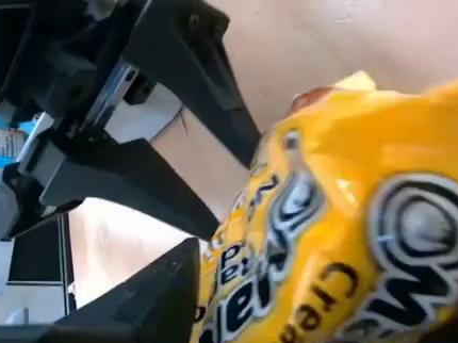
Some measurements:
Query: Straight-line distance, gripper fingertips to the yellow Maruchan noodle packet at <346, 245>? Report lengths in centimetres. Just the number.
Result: 5.1
